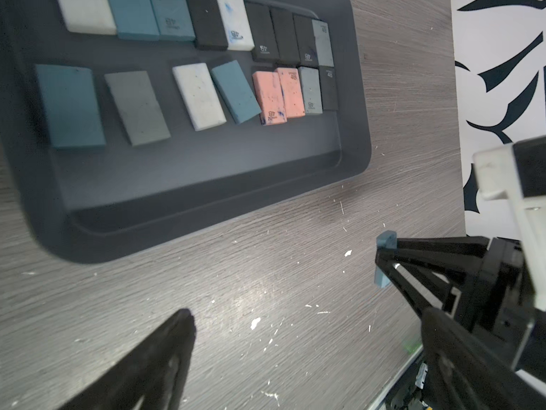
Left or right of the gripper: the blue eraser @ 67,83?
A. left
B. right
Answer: A. left
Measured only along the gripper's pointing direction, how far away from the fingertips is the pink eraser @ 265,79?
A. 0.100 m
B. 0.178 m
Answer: B. 0.178 m
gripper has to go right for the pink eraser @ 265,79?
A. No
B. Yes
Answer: A. No
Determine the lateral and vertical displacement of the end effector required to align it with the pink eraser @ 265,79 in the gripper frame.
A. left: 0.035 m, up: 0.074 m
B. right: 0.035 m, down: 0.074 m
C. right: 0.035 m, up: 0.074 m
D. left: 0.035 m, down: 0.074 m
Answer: A. left: 0.035 m, up: 0.074 m
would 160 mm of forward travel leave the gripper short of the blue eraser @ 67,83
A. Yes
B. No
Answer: B. No
